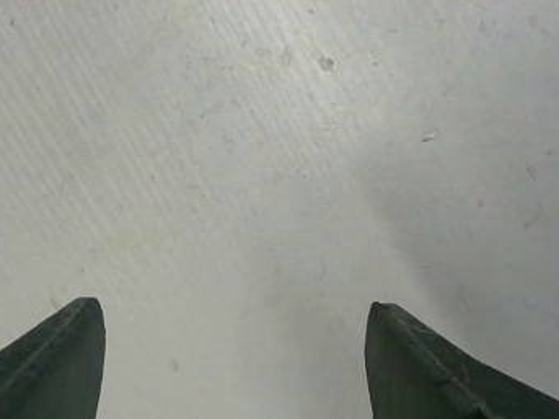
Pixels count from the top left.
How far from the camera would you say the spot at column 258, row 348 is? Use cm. 25.7
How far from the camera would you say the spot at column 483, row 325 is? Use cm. 22.5
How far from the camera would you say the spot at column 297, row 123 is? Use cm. 23.0
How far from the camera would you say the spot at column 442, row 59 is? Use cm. 20.9
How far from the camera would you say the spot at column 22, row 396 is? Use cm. 9.1
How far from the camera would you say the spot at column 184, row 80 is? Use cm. 24.1
